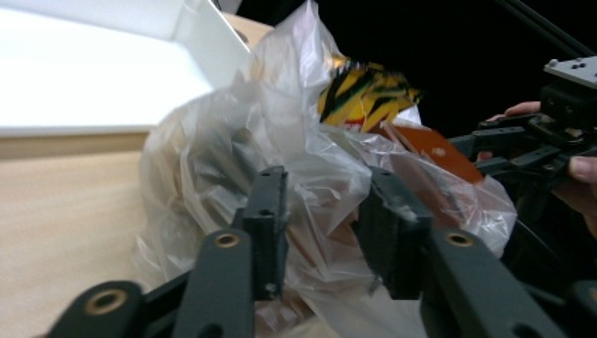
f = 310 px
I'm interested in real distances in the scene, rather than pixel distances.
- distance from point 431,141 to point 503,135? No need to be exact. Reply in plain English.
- Taking depth into account, point 431,141 and point 503,135 are 198 mm apart.
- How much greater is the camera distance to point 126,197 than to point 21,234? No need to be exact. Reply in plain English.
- How much farther point 126,197 is than point 21,234 from the camera: 56 mm.
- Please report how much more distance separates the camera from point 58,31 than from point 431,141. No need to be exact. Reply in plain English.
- Relative to point 431,141, point 58,31 is further back by 179 mm.
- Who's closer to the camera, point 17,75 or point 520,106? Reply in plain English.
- Point 17,75 and point 520,106 differ in depth, and the closer of them is point 17,75.
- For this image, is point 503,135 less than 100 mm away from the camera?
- nope
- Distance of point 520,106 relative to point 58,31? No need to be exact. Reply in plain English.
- Going straight from point 58,31 to point 520,106 covers 506 mm.
